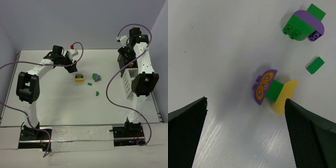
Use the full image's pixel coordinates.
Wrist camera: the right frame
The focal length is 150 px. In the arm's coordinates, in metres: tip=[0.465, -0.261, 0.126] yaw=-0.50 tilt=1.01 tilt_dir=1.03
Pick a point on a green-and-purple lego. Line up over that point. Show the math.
Green-and-purple lego: at (304, 24)
Spot straight below the gripper: (244, 101)
Offset right in the picture ≈ 0.099 m
Offset up in the picture ≈ 0.133 m
Picture right, in the arm's axes = (cos(yaw), sin(yaw)) = (cos(-0.50), sin(-0.50)) = (0.878, -0.479)
Picture up, in the arm's axes = (-sin(yaw), cos(yaw)) = (0.479, 0.878)
Move = offset right · picture right + offset up · picture up = 0.099 · (0.878, -0.479) + 0.133 · (0.479, 0.878) = (0.151, 0.069) m
New position = tip + move = (0.465, -0.261) + (0.151, 0.069) = (0.616, -0.192) m
Length of the move = √(0.151² + 0.069²) = 0.166 m
Lined up to begin with (within 0.02 m)? 0.166 ≥ 0.02, so no
